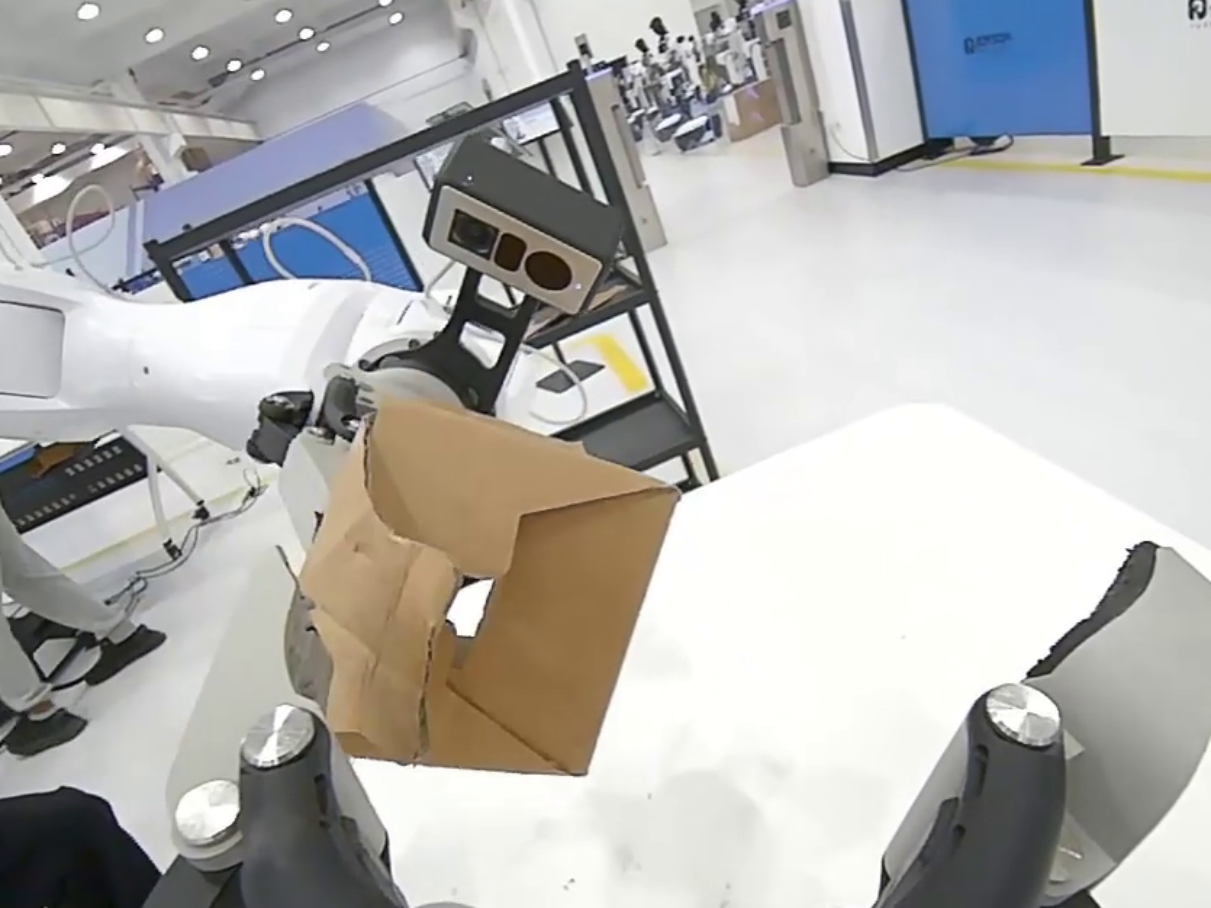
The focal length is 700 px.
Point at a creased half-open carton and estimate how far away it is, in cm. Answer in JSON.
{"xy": [438, 502], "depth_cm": 16.6}
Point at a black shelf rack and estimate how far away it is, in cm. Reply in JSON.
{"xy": [657, 432], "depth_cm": 142.7}
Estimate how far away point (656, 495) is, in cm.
18.1
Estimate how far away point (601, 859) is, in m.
0.401
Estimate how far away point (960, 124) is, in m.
3.757
